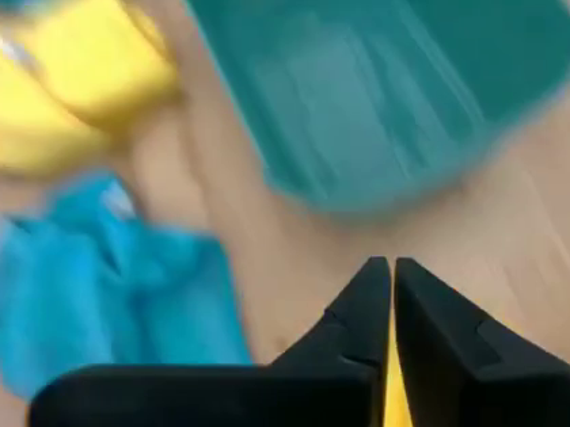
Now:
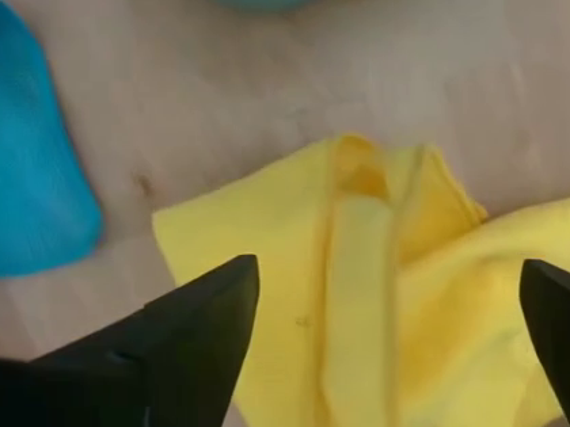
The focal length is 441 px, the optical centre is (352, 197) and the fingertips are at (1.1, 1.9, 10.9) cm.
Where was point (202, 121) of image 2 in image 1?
[321, 297]
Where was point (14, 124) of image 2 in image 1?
[214, 311]
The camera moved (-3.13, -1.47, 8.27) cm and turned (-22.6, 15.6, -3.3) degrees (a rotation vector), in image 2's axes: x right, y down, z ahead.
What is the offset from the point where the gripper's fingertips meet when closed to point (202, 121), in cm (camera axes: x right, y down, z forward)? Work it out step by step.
Same point in image 1: (321, 297)
Lens distortion: small
With the camera's turn undone = (321, 297) rotated by (22.6, -15.6, 3.3) degrees = (193, 115)
Parallax in x = 193 − 202 = -9 px, too small to triangulate
Depth by eye ≈ 21.1 cm
Right of the camera = (x − centre x) × depth / focal length = (202 − 352) × 21.1 / 441 = -7.2 cm
Down from the camera = (y − centre y) × depth / focal length = (121 − 197) × 21.1 / 441 = -3.6 cm
From the fingertips = (right, down, depth) − fingertips = (-7.2, -3.6, 21.1) − (1.1, 1.9, 10.9) = (-8.3, -5.5, 10.2) cm
Is that point where the fingertips would close? no
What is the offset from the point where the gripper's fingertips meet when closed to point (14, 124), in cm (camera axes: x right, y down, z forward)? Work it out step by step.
Same point in image 1: (214, 311)
Lens distortion: too large to triangulate
Depth by eye ≈ 18.3 cm
Right of the camera ≈ -14.2 cm
Down from the camera ≈ -3.1 cm
From the fingertips = (right, down, depth) − fingertips = (-14.2, -3.1, 18.3) − (1.1, 1.9, 10.9) = (-15.3, -5.0, 7.4) cm
Is that point where the fingertips would close? no
